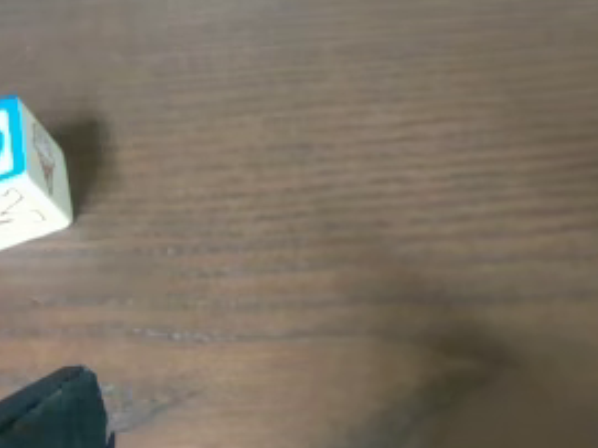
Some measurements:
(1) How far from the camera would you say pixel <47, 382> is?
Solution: roughly 9.7 cm
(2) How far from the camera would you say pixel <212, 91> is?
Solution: roughly 25.3 cm
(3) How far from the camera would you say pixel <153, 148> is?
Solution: roughly 24.6 cm
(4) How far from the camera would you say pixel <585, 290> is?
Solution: roughly 19.5 cm
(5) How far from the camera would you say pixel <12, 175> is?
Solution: roughly 21.2 cm
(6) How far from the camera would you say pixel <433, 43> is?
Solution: roughly 24.7 cm
